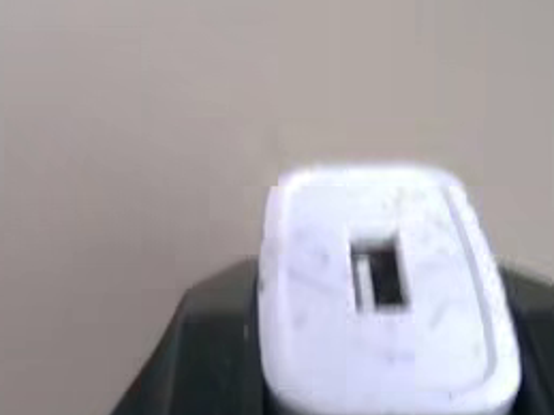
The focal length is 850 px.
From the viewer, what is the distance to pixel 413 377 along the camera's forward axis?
67mm

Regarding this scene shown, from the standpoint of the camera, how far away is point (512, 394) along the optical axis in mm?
67

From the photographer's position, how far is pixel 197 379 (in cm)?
6.8

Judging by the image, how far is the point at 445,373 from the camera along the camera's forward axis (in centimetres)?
6.7

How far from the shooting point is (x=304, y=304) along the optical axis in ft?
0.24

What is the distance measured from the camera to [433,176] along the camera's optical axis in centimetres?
8.9

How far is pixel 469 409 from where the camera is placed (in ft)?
0.21

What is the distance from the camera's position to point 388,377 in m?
0.07

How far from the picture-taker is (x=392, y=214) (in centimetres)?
8.4

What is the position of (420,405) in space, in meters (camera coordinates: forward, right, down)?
(0.065, 0.011, 0.015)
